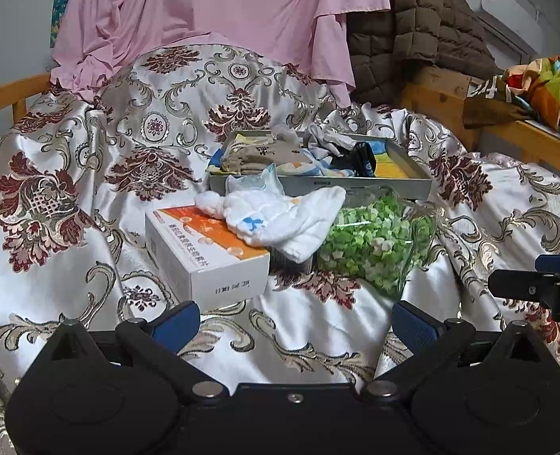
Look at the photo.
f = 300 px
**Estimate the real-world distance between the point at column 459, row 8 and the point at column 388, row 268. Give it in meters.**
1.066

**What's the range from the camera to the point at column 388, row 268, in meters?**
0.293

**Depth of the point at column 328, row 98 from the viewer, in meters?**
0.792

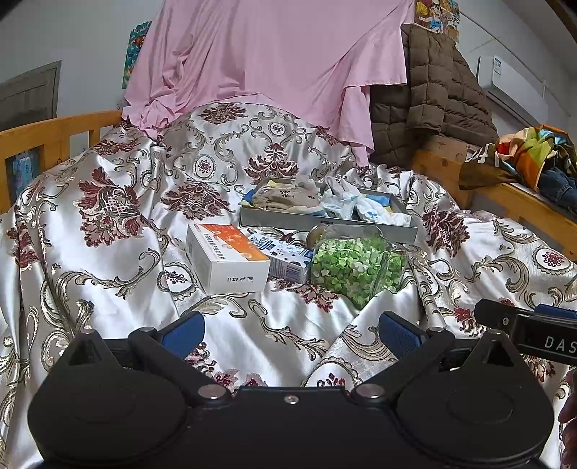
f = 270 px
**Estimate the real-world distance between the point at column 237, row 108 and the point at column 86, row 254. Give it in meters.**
0.773

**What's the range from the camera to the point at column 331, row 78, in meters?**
1.077

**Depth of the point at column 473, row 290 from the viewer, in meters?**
0.393

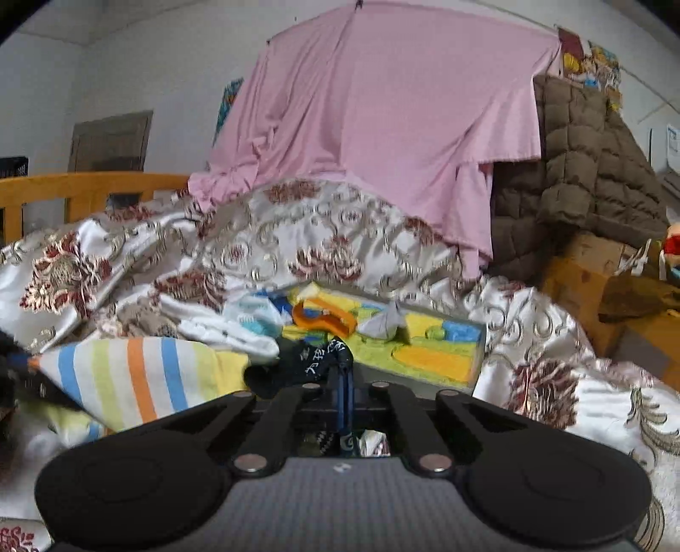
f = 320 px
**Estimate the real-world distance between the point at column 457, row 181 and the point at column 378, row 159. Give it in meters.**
0.365

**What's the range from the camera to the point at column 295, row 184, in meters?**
0.870

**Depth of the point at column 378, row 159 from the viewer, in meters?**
1.054

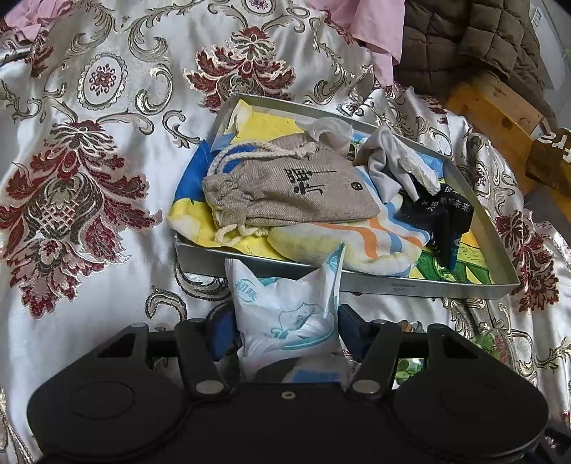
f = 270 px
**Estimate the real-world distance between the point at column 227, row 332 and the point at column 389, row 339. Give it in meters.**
0.073

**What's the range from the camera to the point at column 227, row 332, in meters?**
0.119

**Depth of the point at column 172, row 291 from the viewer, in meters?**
0.169

